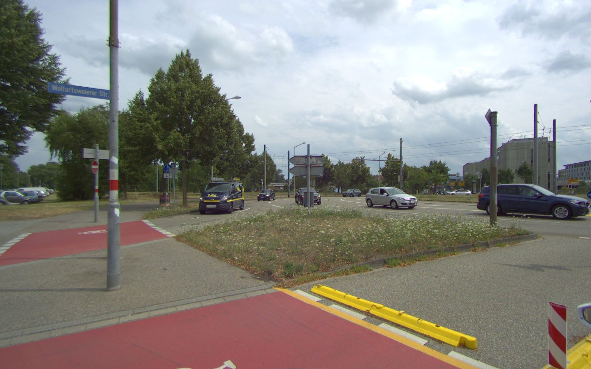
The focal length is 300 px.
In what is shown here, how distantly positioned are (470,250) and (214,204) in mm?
14621

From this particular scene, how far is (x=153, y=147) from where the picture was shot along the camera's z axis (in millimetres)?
21522

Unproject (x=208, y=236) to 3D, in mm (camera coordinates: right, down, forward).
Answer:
(-2433, 1309, 8267)

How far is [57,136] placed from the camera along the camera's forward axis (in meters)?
32.1

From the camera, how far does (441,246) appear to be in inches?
264

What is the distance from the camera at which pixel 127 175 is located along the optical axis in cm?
3264

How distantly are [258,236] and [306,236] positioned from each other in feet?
4.20

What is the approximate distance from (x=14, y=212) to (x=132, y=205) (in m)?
7.62

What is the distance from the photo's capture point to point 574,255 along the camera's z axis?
251 inches

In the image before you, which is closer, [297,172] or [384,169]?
[297,172]

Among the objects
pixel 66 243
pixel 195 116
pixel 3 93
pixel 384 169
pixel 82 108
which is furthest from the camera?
pixel 384 169

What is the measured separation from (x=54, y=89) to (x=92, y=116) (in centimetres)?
3467

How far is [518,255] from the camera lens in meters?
6.43

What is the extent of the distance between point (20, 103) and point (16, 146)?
7.27 feet

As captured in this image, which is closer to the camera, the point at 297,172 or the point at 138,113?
the point at 297,172

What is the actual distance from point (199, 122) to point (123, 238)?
50.3ft

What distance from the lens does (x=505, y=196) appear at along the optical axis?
15204 mm

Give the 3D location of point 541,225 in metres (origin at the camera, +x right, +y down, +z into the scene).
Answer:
(8.98, 1.37, 11.18)

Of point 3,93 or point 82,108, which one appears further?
point 82,108

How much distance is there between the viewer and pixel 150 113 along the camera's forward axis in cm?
2022

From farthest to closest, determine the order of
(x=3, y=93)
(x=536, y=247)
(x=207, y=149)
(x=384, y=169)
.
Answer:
(x=384, y=169) → (x=207, y=149) → (x=3, y=93) → (x=536, y=247)

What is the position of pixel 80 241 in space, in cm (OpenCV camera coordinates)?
(-597, 144, 833)

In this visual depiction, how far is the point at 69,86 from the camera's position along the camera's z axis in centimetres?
612
